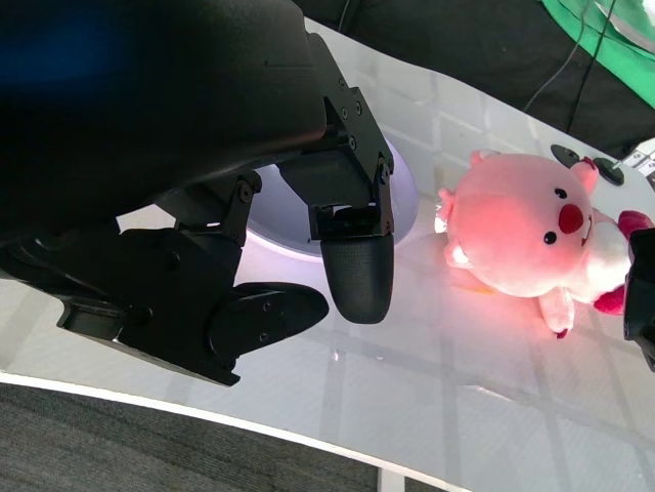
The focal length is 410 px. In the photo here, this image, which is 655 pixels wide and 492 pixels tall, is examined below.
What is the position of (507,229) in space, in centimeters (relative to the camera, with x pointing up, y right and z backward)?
(1.2, 12.6, -29.2)

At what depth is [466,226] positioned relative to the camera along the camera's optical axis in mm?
309

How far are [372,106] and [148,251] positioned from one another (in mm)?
414

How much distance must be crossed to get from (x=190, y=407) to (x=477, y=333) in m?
0.223

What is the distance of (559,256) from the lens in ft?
0.949

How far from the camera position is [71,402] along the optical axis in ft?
2.683

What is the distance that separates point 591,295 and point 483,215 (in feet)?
0.380

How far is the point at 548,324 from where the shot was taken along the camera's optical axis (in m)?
0.363

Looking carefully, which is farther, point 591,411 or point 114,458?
point 114,458

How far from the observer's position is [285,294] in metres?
0.119

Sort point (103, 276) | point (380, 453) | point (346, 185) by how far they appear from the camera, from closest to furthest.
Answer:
point (103, 276) → point (346, 185) → point (380, 453)

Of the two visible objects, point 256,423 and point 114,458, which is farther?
point 114,458

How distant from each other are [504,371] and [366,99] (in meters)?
0.318

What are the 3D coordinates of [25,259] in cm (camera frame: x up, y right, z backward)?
(-0.2, -5.2, -6.8)

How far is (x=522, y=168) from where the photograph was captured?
30.3 centimetres

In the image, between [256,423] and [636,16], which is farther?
[636,16]

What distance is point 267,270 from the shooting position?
0.282m

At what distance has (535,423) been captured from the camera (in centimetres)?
29.9

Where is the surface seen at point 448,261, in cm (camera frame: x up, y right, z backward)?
(-1.3, 9.7, -34.1)

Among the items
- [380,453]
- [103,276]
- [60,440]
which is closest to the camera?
[103,276]

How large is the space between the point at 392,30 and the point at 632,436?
0.772 meters

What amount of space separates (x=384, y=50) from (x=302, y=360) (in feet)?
2.512

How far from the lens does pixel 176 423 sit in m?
0.871
